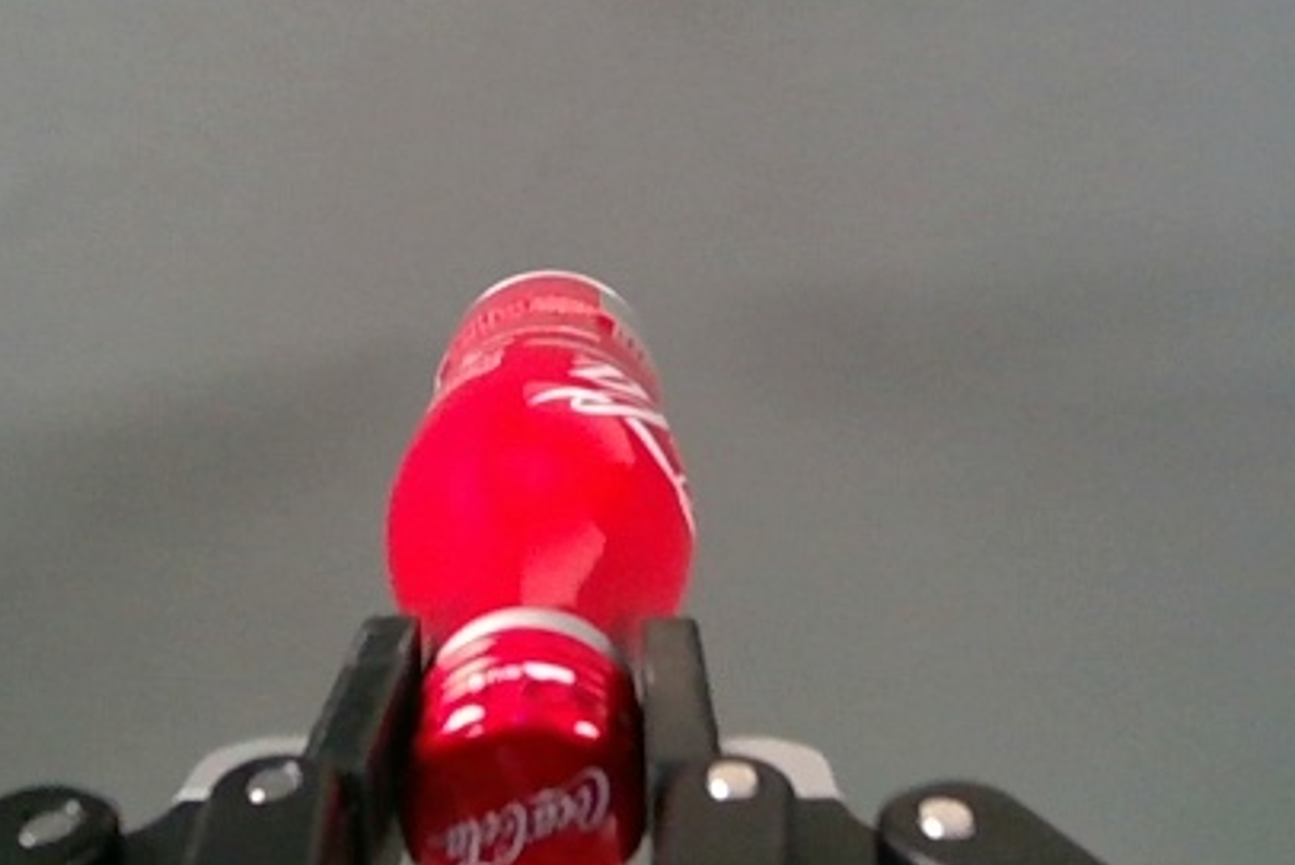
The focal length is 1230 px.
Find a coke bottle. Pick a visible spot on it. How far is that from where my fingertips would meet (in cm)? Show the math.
Where the fingertips would meet: at (514, 686), depth ~ 15.5 cm
Coke bottle: at (537, 518), depth ~ 16.2 cm
Ahead = object depth - fingertip depth = 16.2 - 15.5 = 0.7 cm
Right of the fingertips ~ 0.3 cm
Down from the fingertips ~ -2.0 cm
Straight-line distance = sqrt(ahead**2 + right**2 + down**2) = sqrt(0.7**2 + 0.3**2 + (-2.0)**2) = 2.1 cm
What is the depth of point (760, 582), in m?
0.55
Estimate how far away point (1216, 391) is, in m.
0.56
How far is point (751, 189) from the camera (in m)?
0.51
